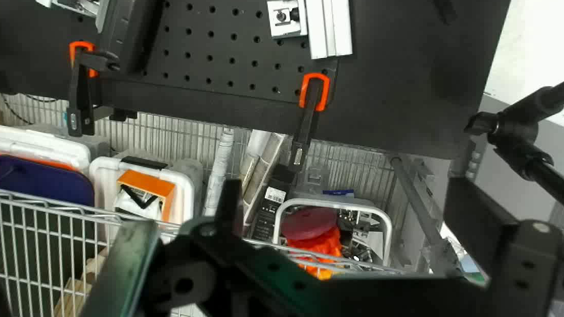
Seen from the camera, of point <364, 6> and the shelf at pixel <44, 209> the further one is the shelf at pixel <44, 209>.
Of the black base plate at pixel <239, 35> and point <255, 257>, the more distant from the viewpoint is the black base plate at pixel <239, 35>.
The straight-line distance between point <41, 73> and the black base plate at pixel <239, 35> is 25.6 cm.
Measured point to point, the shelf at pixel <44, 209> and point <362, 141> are 48.1 cm apart.
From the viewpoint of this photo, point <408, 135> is 42.6 cm away.
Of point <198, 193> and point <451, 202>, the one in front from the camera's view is point <451, 202>.
